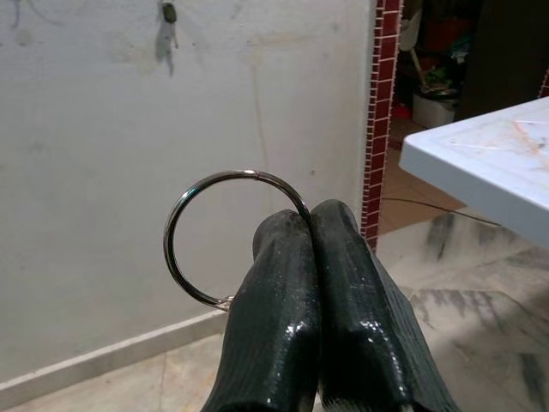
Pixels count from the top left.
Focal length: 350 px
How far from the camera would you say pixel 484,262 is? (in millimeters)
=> 1199 mm
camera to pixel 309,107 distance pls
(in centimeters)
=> 85.0 cm
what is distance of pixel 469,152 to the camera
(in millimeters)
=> 436 mm
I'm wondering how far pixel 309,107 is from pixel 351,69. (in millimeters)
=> 137 mm
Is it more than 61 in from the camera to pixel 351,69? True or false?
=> False
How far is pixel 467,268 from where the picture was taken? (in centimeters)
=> 118.1 cm
